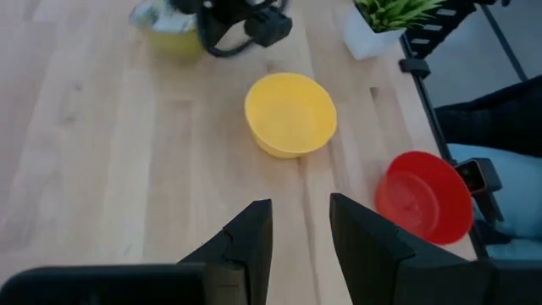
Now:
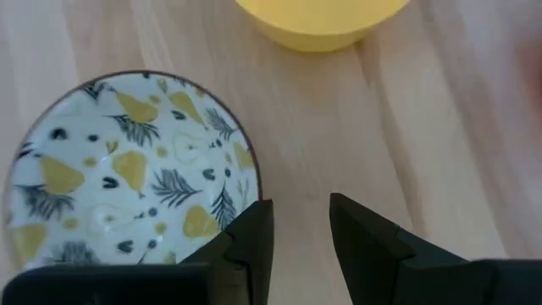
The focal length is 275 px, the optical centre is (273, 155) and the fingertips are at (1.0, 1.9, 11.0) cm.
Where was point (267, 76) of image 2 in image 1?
[251, 163]
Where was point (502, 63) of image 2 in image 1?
[359, 183]
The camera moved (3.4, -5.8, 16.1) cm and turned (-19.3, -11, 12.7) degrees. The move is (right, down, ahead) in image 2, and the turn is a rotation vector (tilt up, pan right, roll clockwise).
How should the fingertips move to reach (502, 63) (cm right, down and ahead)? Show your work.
Same point in image 1: (359, 183)
Lens distortion: small
With the camera's turn undone = (359, 183) rotated by (19.3, 11, -12.7) degrees = (420, 59)
Shift in x = 420 − 502 = -82 px
Pixels from centre = 420 − 273 = 147 px
Depth = (focal length × move right − pixels from centre × move ahead) ÷ shift = (275 × 3.4 − 147 × 16.1) ÷ (-82) = (935 − 2366.7) ÷ (-82) = -1431.7 ÷ (-82) = 17.5 cm
Right of the camera ≈ 14.8 cm
Down from the camera ≈ -5.9 cm
From the fingertips = (right, down, depth) − fingertips = (14.8, -5.9, 17.5) − (1.0, 1.9, 11.0) = (13.8, -7.8, 6.5) cm
Between the fingers? no
